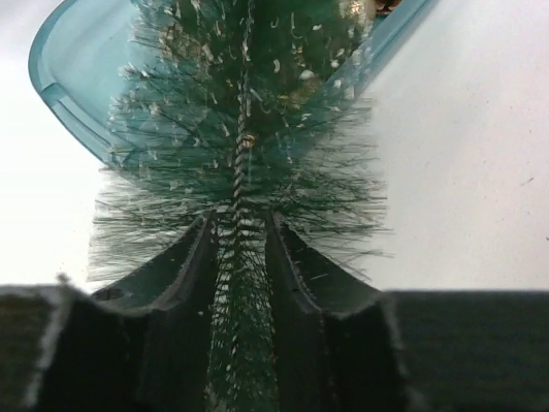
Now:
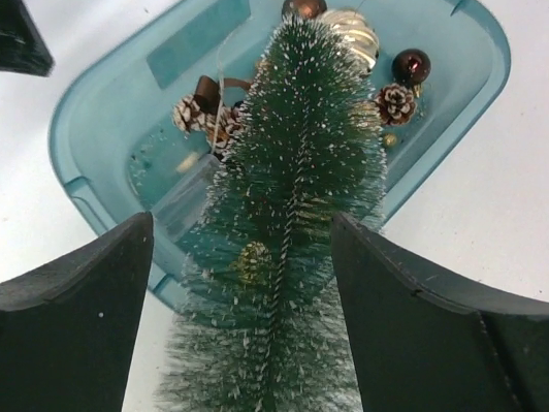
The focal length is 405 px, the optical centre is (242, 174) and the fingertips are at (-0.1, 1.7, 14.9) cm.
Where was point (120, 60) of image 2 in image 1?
out of view
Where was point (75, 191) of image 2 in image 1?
[51, 96]
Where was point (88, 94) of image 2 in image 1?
[66, 20]
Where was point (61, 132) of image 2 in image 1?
[40, 52]
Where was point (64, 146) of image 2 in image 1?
[42, 62]
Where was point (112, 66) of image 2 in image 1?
out of view
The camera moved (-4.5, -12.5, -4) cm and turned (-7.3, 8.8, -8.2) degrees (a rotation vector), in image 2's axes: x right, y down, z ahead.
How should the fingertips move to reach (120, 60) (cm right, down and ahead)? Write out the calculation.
In image 1: out of view, so can't triangulate
Depth by eye ≈ 34.2 cm
Right of the camera = (x − centre x) × depth ÷ focal length = (120 − 242) × 34.2 ÷ 405 = -10.3 cm
Down from the camera = (y − centre y) × depth ÷ focal length = (60 − 174) × 34.2 ÷ 405 = -9.6 cm
Offset = (right, down, depth) − fingertips = (-10.3, -9.6, 34.2) − (-0.1, 1.7, 14.9) = (-10.2, -11.3, 19.3) cm
Is that point where the fingertips would close? no
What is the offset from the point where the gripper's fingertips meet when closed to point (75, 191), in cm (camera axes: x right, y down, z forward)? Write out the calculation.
In image 1: (51, 96)
Lens distortion: small
Without the rotation = (51, 96) rotated by (7.3, -8.8, 8.2) degrees = (-22, -4)
Shift in y = -4 − 191 = -195 px
Pixels from centre = -4 − 174 = -178 px
Depth = (focal length × move down − pixels from centre × move ahead) ÷ shift = (405 × (-12.5) − (-178) × (-4)) ÷ (-195) = (-5062.5 − 712) ÷ (-195) = -5774.5 ÷ (-195) = 29.6 cm
Right of the camera = (x − centre x) × depth ÷ focal length = (75 − 242) × 29.6 ÷ 405 = -12.2 cm
Down from the camera = (y − centre y) × depth ÷ focal length = (191 − 174) × 29.6 ÷ 405 = 1.2 cm
Offset = (right, down, depth) − fingertips = (-12.2, 1.2, 29.6) − (-0.1, 1.7, 14.9) = (-12.1, -0.5, 14.7) cm
Is that point where the fingertips would close? no
